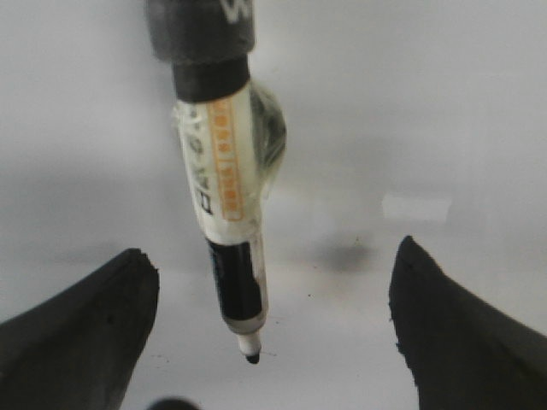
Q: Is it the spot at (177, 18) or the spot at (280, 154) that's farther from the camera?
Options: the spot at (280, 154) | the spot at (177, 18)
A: the spot at (280, 154)
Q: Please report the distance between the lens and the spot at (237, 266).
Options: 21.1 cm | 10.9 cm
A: 10.9 cm
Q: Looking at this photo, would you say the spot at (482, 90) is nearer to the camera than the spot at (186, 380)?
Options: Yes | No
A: Yes
